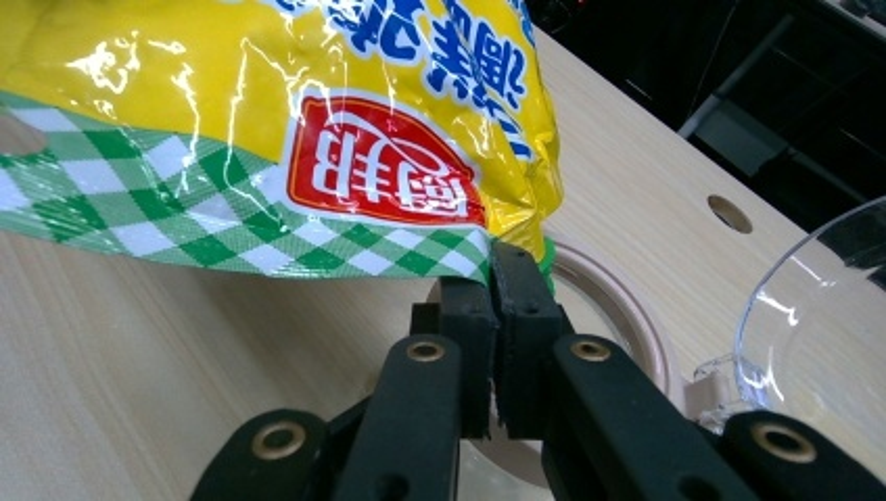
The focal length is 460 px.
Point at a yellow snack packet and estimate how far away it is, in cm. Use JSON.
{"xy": [293, 138], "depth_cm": 8.1}
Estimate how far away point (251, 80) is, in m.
0.08
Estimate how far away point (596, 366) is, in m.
0.07
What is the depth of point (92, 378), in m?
0.16
